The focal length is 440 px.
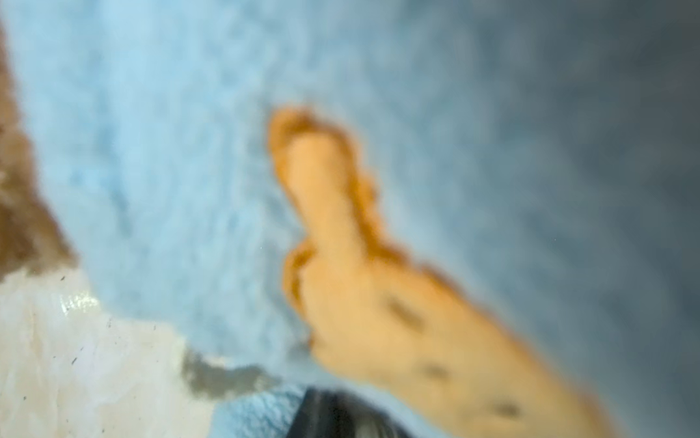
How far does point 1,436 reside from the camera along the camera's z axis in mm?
208

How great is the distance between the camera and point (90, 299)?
0.626ft

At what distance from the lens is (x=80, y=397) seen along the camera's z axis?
0.607 feet

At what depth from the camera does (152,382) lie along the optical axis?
166 millimetres

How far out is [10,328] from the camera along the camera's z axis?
217 millimetres

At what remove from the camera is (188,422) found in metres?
0.16

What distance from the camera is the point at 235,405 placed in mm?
120
